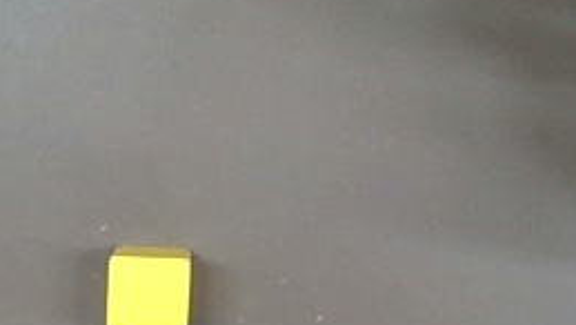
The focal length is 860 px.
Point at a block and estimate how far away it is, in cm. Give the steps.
Pixel: (150, 292)
Edges: (105, 293), (194, 293)
Size in the image = 194 - 105 = 89 px
Physical size ≈ 5.4 cm
Distance = focal length * physical size / size in the image = 860 * 5.4 / 89 = 52.2 cm
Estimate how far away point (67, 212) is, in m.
0.571
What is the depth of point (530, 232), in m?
0.572
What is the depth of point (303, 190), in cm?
56.9
